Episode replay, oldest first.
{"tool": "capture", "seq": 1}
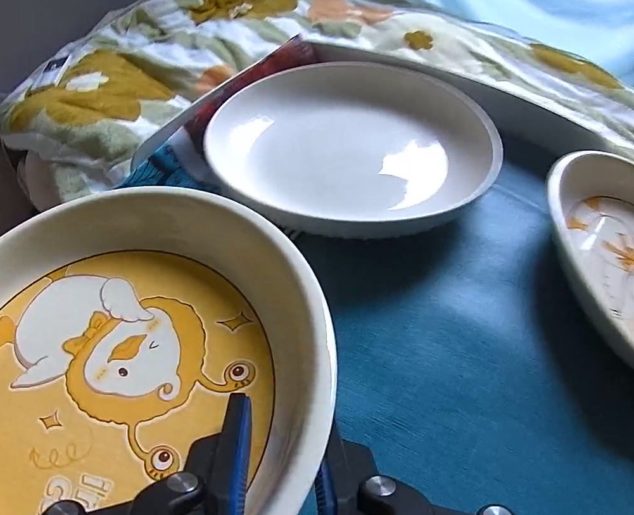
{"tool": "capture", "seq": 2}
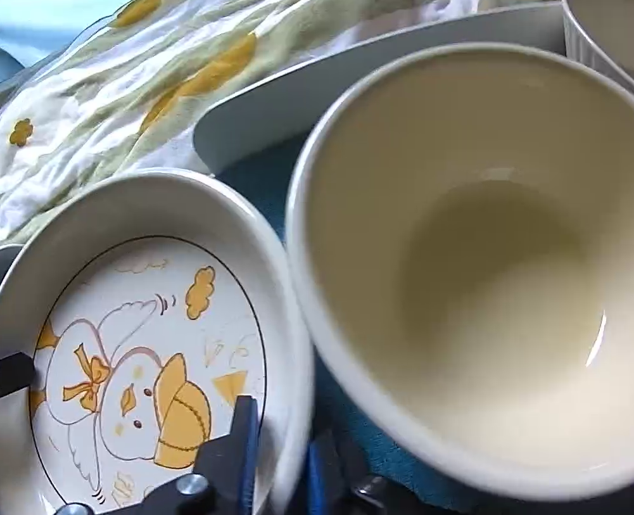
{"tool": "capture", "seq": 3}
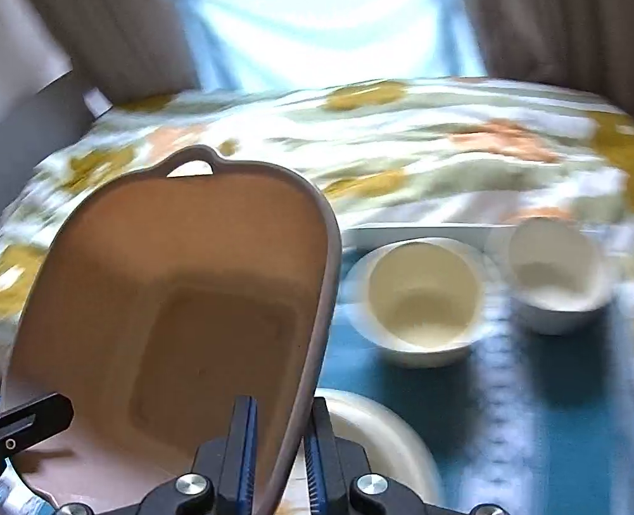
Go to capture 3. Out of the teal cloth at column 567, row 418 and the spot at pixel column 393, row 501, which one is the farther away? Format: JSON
{"value": "teal cloth at column 567, row 418"}
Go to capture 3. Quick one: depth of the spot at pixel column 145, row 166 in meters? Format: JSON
{"value_m": 1.099}
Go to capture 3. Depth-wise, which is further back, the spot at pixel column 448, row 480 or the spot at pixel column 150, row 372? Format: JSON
{"value": "spot at pixel column 448, row 480"}
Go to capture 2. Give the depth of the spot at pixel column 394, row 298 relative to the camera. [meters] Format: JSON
{"value_m": 0.115}
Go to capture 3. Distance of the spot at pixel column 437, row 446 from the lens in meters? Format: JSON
{"value_m": 0.269}
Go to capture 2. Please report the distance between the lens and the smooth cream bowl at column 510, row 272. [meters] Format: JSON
{"value_m": 0.121}
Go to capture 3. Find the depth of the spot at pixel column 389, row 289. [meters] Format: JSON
{"value_m": 0.343}
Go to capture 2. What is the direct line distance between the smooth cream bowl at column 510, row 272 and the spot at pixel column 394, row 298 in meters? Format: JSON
{"value_m": 0.044}
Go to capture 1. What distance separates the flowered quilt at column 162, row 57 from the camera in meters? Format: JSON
{"value_m": 0.675}
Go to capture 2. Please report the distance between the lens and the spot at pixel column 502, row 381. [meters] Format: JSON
{"value_m": 0.106}
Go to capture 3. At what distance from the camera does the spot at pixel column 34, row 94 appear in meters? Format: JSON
{"value_m": 1.143}
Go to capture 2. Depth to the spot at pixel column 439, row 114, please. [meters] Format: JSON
{"value_m": 0.108}
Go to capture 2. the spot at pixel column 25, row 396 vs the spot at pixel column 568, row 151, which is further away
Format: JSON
{"value": "spot at pixel column 25, row 396"}
